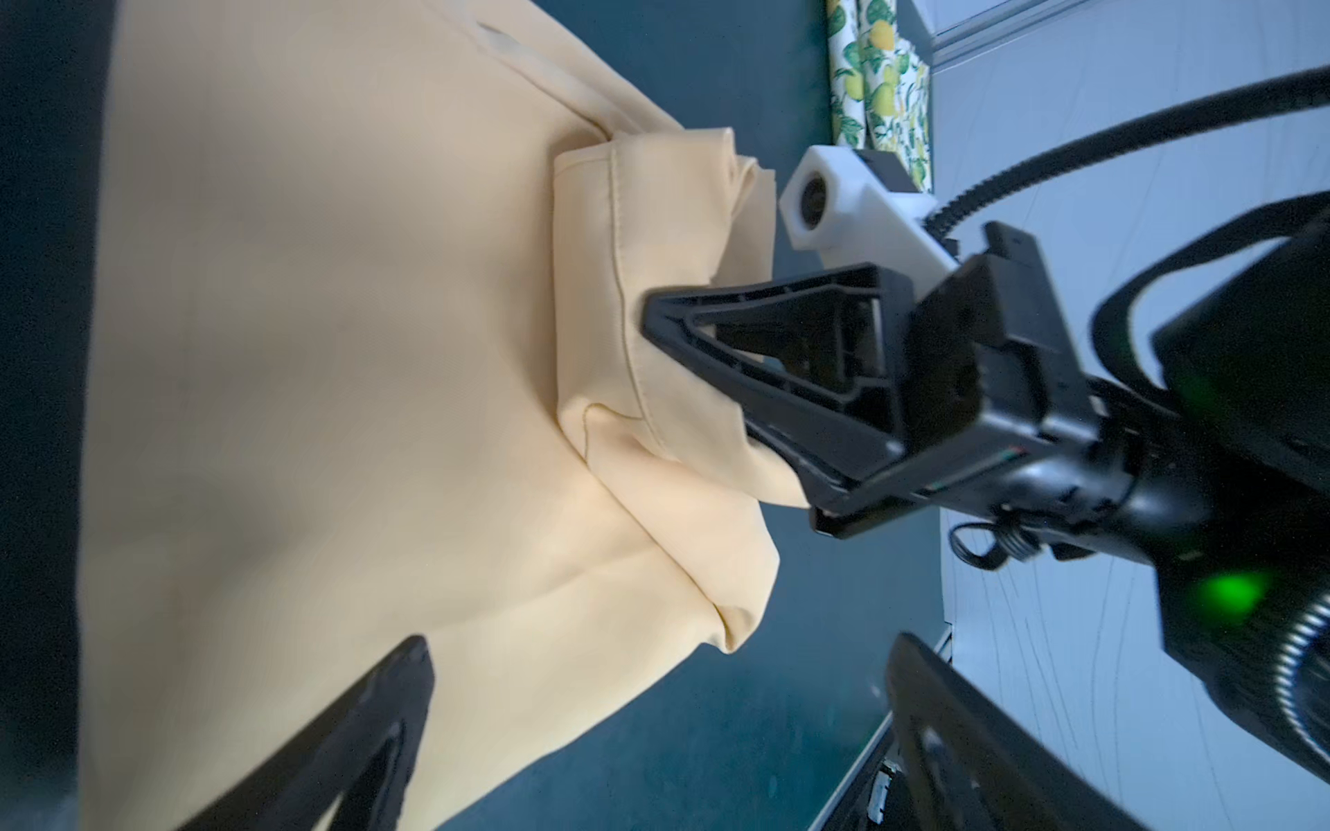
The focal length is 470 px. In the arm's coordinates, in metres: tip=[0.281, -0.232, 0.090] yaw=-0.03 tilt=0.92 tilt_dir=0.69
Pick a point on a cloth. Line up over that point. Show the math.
Cloth: pixel (324, 361)
Where the gripper would land: (475, 586)
Offset right in the picture: about -0.045 m
Offset up in the picture: about 0.064 m
Picture right, in the arm's axes = (cos(yaw), sin(yaw)) = (cos(-0.03), sin(-0.03)) = (1.000, -0.030)
Picture up, in the arm's axes = (-sin(yaw), cos(yaw)) = (0.030, 1.000)
Move = offset right * picture right + offset up * picture up = -0.045 * (1.000, -0.030) + 0.064 * (0.030, 1.000) = (-0.043, 0.065) m
Goal = tip + move = (0.281, -0.232) + (-0.043, 0.065) = (0.238, -0.167) m
Length of the move = sqrt((-0.043)^2 + 0.065^2) = 0.078 m
Lined up already (within 0.02 m)? 0.078 >= 0.02, so no
